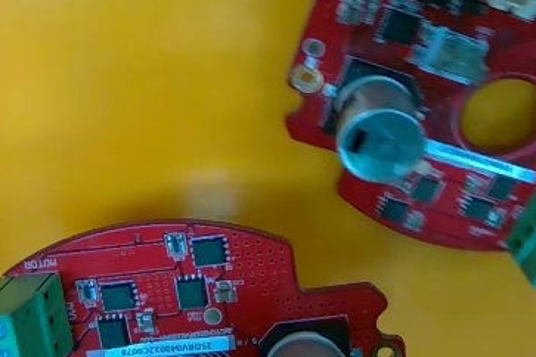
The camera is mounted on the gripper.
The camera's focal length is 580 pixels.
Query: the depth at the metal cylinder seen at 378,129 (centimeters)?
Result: roughly 10.5cm
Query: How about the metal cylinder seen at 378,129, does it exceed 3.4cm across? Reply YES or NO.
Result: NO
